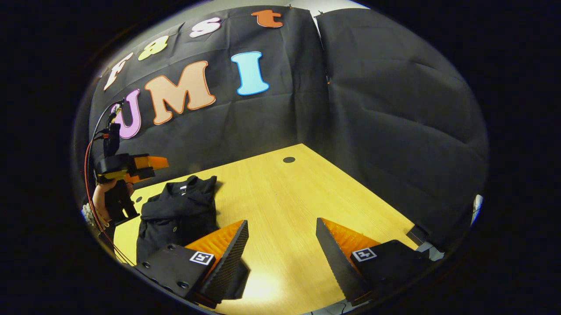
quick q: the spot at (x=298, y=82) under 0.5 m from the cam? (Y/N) N.
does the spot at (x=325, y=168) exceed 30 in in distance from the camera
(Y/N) N.
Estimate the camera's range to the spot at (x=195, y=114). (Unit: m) Approximately 0.570 m.
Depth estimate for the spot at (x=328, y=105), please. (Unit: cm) Approximately 73.5 cm.
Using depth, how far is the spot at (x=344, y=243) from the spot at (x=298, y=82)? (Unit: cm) Approximately 79.5 cm.
